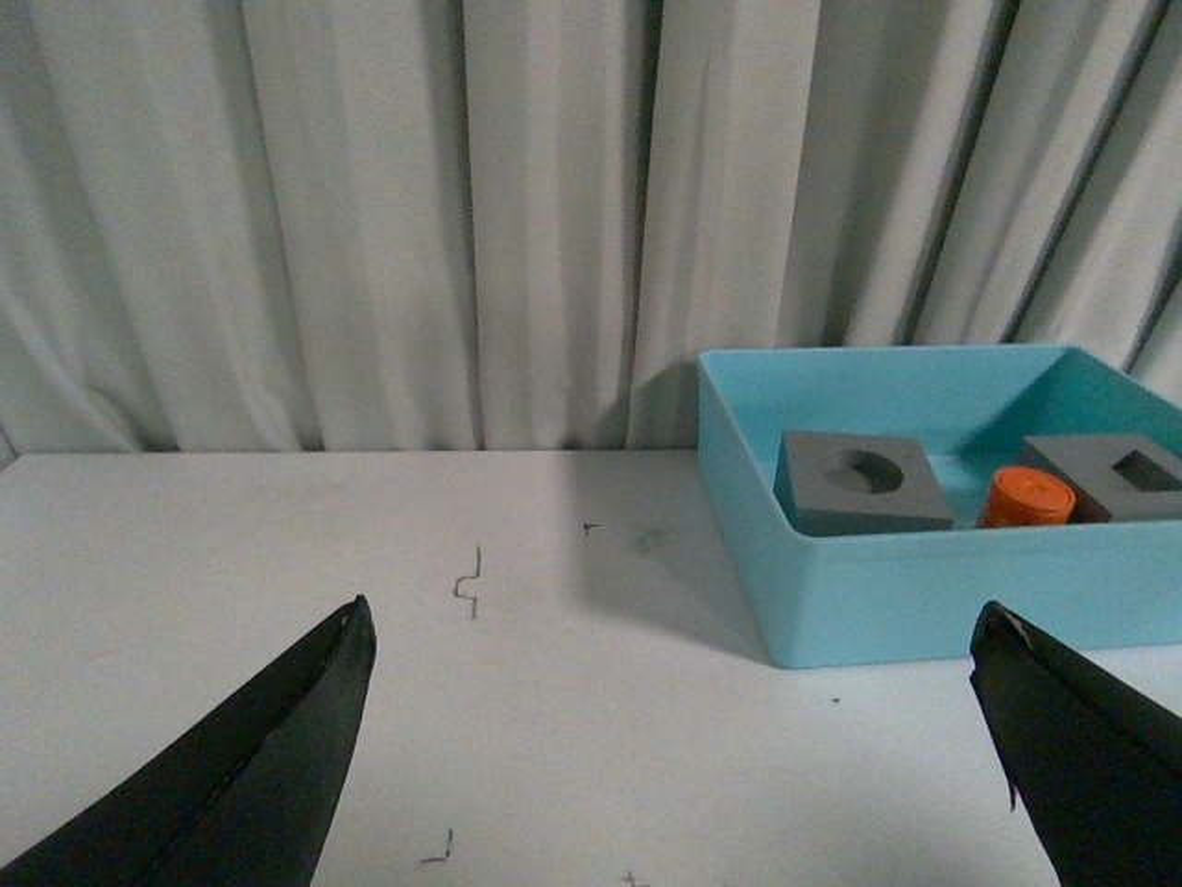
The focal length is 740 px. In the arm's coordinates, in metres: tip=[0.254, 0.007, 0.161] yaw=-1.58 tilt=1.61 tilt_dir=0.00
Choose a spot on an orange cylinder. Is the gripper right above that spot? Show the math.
Orange cylinder: pixel (1027, 498)
Where the gripper would land: below the picture
Error right in the picture: about 0.253 m
Error up in the picture: about 0.289 m
Picture right, in the arm's axes = (cos(yaw), sin(yaw)) = (cos(-1.58), sin(-1.58)) = (-0.009, -1.000)
Picture up, in the arm's axes = (-sin(yaw), cos(yaw)) = (1.000, -0.009)
Move = error right * picture right + error up * picture up = 0.253 * (-0.009, -1.000) + 0.289 * (1.000, -0.009) = (0.287, -0.256) m
Goal = tip + move = (0.254, 0.007) + (0.287, -0.256) = (0.541, -0.249) m
Length of the move = sqrt(0.287^2 + (-0.256)^2) = 0.385 m
Lined up (within 0.02 m)? 0.385 >= 0.02, so no
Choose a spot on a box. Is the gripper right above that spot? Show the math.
Box: pixel (846, 610)
Where the gripper would land: below the picture
Error right in the picture: about 0.136 m
Error up in the picture: about 0.231 m
Picture right, in the arm's axes = (cos(yaw), sin(yaw)) = (cos(-1.58), sin(-1.58)) = (-0.009, -1.000)
Picture up, in the arm's axes = (-sin(yaw), cos(yaw)) = (1.000, -0.009)
Move = error right * picture right + error up * picture up = 0.136 * (-0.009, -1.000) + 0.231 * (1.000, -0.009) = (0.230, -0.138) m
Goal = tip + move = (0.254, 0.007) + (0.230, -0.138) = (0.484, -0.131) m
Length of the move = sqrt(0.230^2 + (-0.138)^2) = 0.268 m
Lined up (within 0.02 m)? 0.268 >= 0.02, so no
